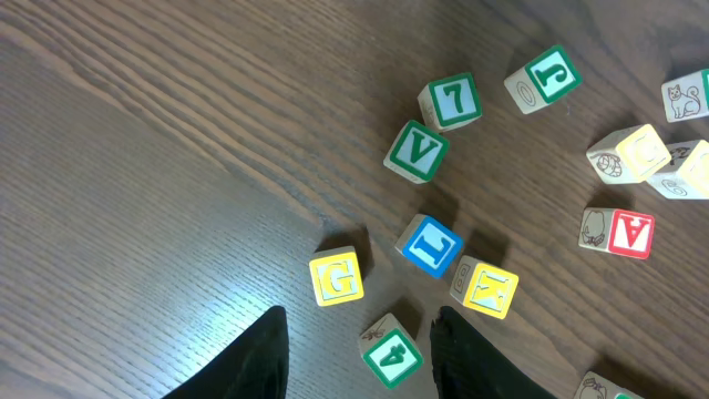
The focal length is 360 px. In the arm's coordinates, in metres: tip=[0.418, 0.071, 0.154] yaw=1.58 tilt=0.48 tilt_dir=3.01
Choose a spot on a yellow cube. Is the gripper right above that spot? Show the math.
Yellow cube: at (338, 287)
Going straight down, the gripper lands at: (339, 258)
Offset right in the picture ≈ 0.000 m
Offset up in the picture ≈ -0.018 m
Picture right, in the arm's axes = (cos(yaw), sin(yaw)) = (cos(1.58), sin(1.58)) = (-0.009, 1.000)
Picture up, in the arm's axes = (-sin(yaw), cos(yaw)) = (-1.000, -0.009)
Move = offset right × picture right + offset up × picture up = 0.000 × (-0.009, 1.000) + (-0.018) × (-1.000, -0.009) = (0.018, 0.000) m
Target = tip + move = (0.418, 0.071) + (0.018, 0.000) = (0.436, 0.071) m
Length of the move = √(0.018² + 0.000²) = 0.018 m
Lined up (within 0.02 m)? 0.018 < 0.02, so yes
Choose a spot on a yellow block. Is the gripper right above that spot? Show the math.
Yellow block: at (493, 283)
Going straight down, the gripper lands at: (339, 258)
Offset right in the picture ≈ 0.099 m
Offset up in the picture ≈ -0.016 m
Picture right, in the arm's axes = (cos(yaw), sin(yaw)) = (cos(1.58), sin(1.58)) = (-0.009, 1.000)
Picture up, in the arm's axes = (-sin(yaw), cos(yaw)) = (-1.000, -0.009)
Move = offset right × picture right + offset up × picture up = 0.099 × (-0.009, 1.000) + (-0.016) × (-1.000, -0.009) = (0.015, 0.099) m
Target = tip + move = (0.418, 0.071) + (0.015, 0.099) = (0.433, 0.170) m
Length of the move = √(0.015² + 0.099²) = 0.100 m
Lined up (within 0.02 m)? 0.100 ≥ 0.02, so no
